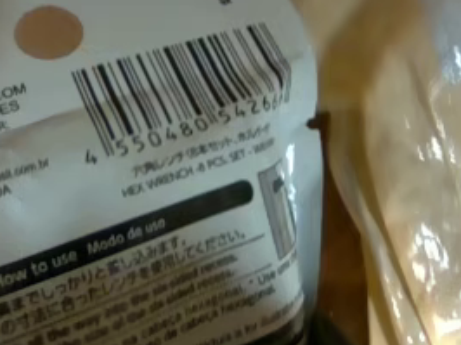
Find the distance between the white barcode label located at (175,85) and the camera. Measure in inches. 2.9
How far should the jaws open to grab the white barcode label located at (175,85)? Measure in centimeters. 1.2
